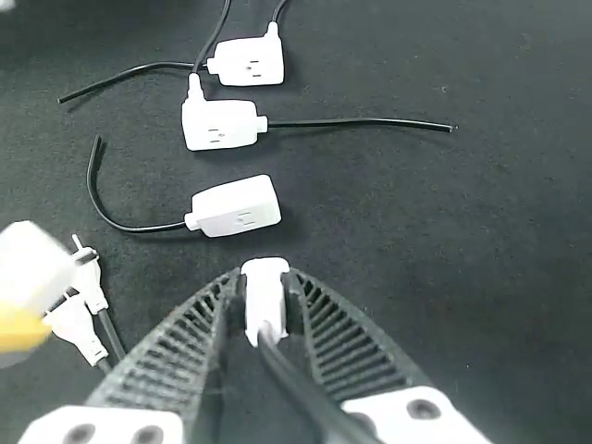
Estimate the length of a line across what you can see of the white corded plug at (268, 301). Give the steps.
Physical size ≈ 1.2 cm
Edge pixels: (245, 303), (284, 300)
Size in pixels = √((284 − 245)² + (303 − 300)²) = 39 px
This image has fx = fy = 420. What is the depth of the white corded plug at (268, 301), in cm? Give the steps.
Depth = focal length × physical size ÷ size in pixels = 420 × 1.2 ÷ 39 = 12.9 cm
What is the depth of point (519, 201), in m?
0.251
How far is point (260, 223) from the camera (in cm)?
25.0
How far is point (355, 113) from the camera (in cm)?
29.1
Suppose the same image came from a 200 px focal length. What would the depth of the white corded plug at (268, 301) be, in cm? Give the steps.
Depth = focal length × physical size ÷ size in pixels = 200 × 1.2 ÷ 39 = 6.2 cm
